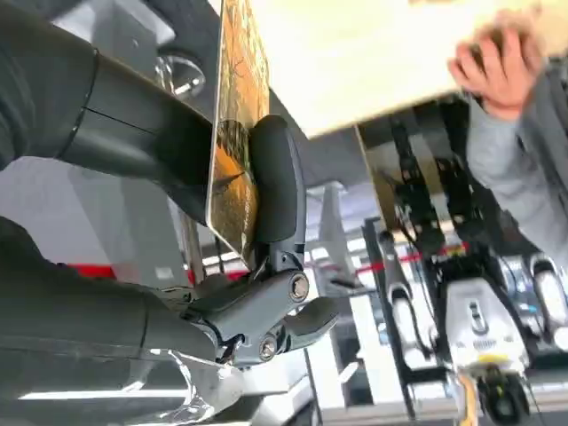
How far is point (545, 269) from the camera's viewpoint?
5.262 ft

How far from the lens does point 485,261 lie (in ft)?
5.829

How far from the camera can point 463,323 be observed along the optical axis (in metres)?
1.649

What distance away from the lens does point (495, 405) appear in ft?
5.600

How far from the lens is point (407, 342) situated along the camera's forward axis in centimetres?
177.4

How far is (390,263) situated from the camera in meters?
1.885

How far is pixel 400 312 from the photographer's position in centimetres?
179.8

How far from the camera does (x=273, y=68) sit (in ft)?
1.399

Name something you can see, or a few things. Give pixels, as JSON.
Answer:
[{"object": "orange card", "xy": [238, 151]}]

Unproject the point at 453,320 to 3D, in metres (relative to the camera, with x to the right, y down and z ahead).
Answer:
(0.716, 0.460, 1.669)

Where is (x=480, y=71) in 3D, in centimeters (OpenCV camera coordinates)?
(22.6, -16.3, 45.6)

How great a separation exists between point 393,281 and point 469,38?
1514 mm
